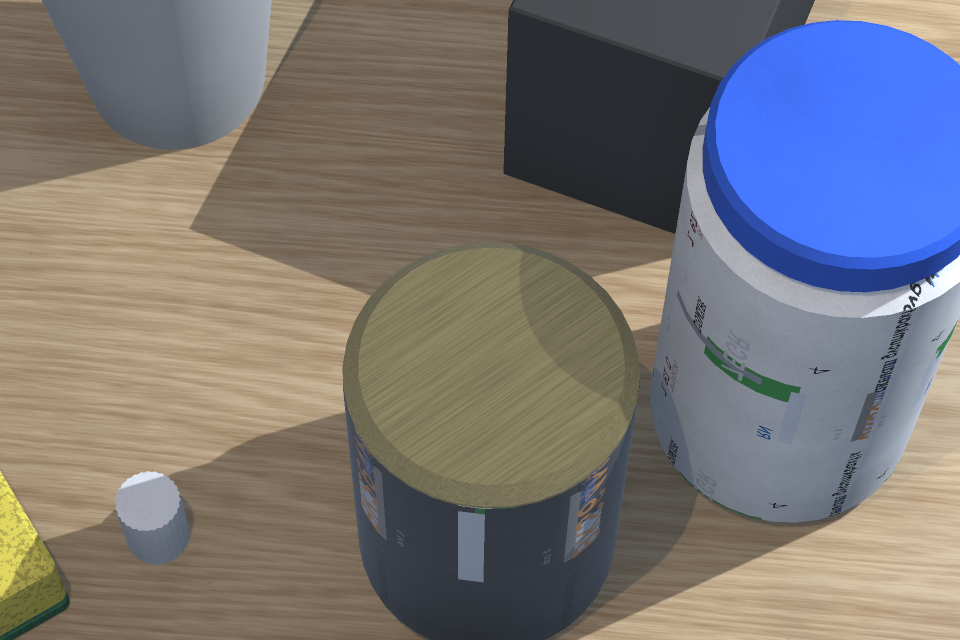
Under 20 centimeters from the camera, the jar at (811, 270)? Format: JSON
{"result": false}
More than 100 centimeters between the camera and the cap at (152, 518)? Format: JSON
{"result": false}
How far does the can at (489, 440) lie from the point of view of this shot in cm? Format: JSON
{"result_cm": 54.3}
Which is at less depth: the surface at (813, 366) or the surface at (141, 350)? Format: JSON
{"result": "surface at (813, 366)"}
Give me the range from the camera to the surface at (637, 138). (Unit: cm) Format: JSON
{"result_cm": 66.1}
